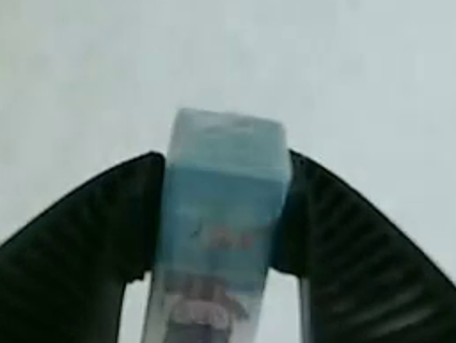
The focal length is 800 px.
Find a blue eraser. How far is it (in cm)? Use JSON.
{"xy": [222, 215], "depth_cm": 12.3}
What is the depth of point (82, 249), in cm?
10.8
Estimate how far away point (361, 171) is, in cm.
30.6
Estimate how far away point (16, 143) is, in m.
0.250
